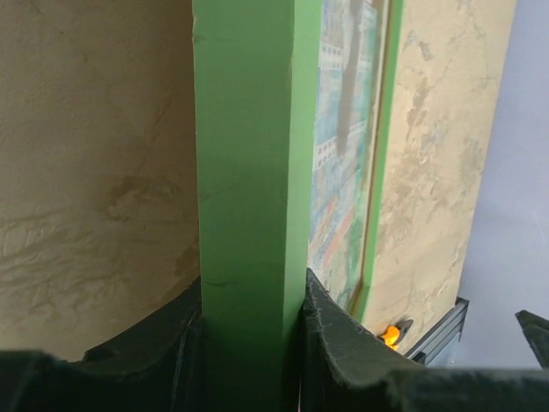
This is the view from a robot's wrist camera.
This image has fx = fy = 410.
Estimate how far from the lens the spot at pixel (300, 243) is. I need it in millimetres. 105mm
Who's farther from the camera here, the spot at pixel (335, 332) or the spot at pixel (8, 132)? the spot at pixel (8, 132)
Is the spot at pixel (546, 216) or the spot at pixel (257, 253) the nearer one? the spot at pixel (257, 253)
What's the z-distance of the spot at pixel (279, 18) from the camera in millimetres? 84mm
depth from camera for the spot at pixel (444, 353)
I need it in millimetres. 808mm
